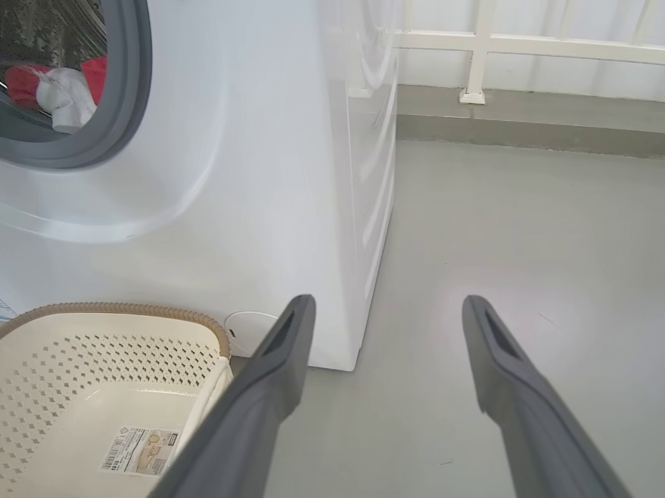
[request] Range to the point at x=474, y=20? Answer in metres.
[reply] Roughly 0.881 metres from the viewpoint.
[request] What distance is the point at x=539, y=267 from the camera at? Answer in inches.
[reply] Roughly 23.7 inches.
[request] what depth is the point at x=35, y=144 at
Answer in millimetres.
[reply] It's roughly 360 millimetres from the lens.
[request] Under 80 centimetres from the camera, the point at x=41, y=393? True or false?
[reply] True
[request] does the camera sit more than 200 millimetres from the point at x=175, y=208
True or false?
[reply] True
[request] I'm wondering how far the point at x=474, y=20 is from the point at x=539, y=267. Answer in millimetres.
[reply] Close to 672 millimetres.
